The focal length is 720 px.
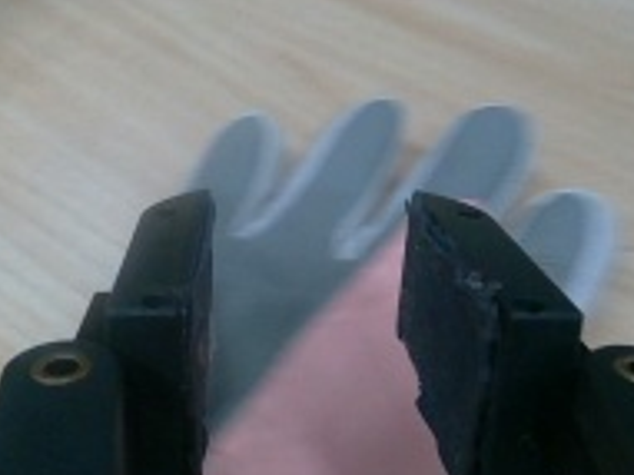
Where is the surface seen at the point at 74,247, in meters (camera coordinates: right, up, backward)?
(-0.074, -0.003, -0.213)

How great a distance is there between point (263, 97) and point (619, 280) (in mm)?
126

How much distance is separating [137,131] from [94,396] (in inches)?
7.38

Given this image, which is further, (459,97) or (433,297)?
(459,97)

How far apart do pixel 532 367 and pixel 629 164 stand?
18.9cm

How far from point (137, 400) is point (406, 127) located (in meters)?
0.188

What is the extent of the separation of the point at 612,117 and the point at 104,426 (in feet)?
0.772

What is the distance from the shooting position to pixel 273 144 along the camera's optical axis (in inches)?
9.28

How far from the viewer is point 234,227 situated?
0.687 ft

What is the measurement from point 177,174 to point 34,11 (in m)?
0.102

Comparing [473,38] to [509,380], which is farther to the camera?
[473,38]

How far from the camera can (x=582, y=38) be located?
278mm

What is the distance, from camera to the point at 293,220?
0.697ft

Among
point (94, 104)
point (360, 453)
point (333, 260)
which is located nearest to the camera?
point (360, 453)

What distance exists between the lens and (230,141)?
23.4cm

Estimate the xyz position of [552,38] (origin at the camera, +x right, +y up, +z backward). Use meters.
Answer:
(0.086, 0.074, -0.277)

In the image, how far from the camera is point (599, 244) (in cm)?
19.0

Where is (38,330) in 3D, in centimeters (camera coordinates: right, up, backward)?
(-7.9, -2.6, -19.8)

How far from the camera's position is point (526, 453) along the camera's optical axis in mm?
80

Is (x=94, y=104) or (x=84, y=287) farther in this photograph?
(x=94, y=104)

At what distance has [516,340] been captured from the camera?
0.248 feet

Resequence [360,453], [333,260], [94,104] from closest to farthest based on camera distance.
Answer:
[360,453]
[333,260]
[94,104]

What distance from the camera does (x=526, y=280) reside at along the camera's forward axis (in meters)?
0.082
